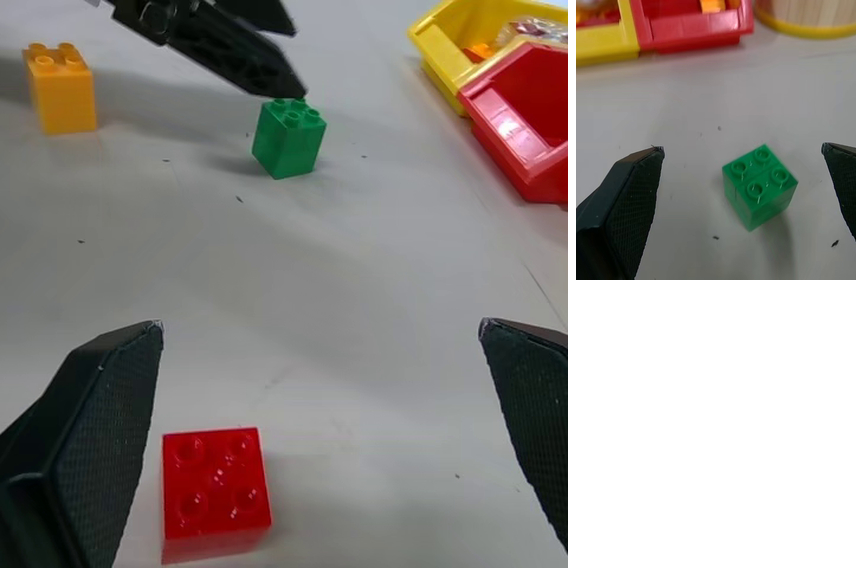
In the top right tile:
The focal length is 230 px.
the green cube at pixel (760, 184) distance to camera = 0.12 m.
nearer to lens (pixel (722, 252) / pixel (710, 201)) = Pixel (722, 252).
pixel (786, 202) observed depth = 0.13 m.
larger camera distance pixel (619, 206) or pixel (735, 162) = Pixel (735, 162).
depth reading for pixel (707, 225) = 0.14 m.
